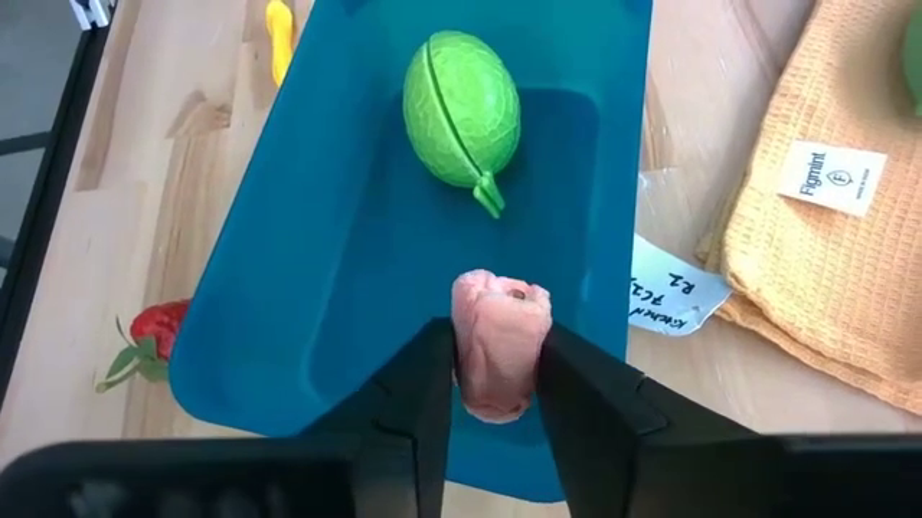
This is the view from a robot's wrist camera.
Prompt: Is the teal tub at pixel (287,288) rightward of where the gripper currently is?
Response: No.

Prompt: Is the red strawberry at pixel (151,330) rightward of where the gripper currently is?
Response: No.

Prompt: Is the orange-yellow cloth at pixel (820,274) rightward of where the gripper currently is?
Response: Yes.

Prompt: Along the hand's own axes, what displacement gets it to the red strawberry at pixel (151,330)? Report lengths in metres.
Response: Move the gripper 0.130 m left, 0.035 m down and 0.064 m forward.

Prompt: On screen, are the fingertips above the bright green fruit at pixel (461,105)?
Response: No.

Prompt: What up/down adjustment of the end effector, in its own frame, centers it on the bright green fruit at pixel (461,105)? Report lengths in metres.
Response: It's 0.047 m up.

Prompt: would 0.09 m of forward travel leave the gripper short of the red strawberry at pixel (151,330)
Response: No.

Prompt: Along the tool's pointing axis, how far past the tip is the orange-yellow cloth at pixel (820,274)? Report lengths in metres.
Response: 0.063 m ahead.

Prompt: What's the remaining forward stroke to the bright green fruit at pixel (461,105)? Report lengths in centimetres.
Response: Approx. 9.2 cm.

